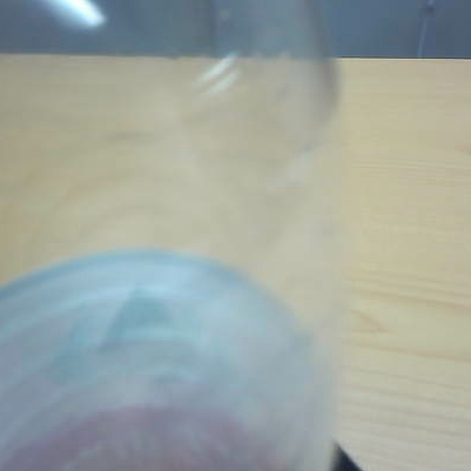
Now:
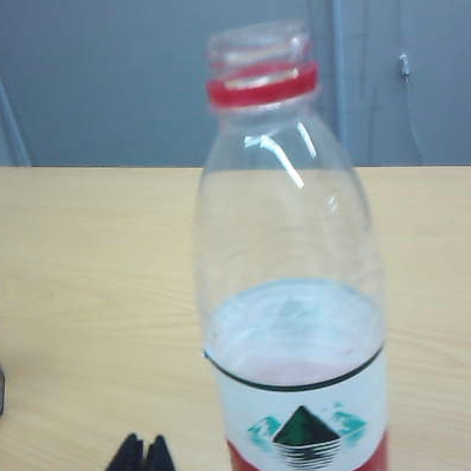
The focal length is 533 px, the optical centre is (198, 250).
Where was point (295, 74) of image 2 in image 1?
moved
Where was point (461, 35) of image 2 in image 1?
out of view
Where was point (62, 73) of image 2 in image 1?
out of view
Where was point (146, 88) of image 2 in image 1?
out of view
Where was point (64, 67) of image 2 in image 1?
out of view
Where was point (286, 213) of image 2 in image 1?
moved
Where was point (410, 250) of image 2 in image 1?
[304, 165]
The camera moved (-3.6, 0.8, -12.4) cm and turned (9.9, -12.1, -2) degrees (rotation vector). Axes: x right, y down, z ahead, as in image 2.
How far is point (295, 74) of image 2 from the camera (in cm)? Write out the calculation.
Same point in image 1: it moved, so can't triangulate
Depth by eye: about 15.4 cm
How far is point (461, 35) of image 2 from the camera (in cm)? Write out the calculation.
Same point in image 1: out of view, so can't triangulate
Depth by eye: about 155.7 cm
